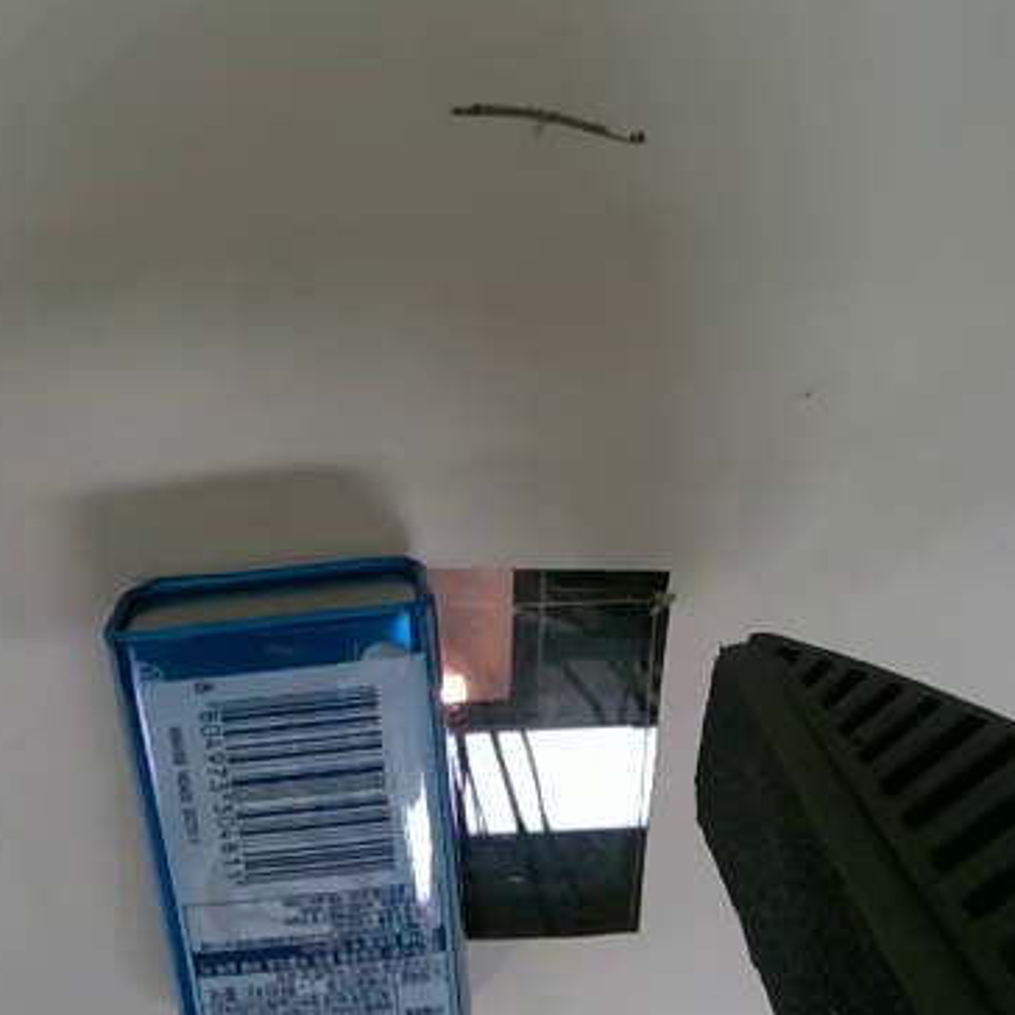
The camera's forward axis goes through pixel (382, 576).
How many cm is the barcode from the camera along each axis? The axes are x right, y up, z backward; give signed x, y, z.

[-0.9, -2.1, -12.8]

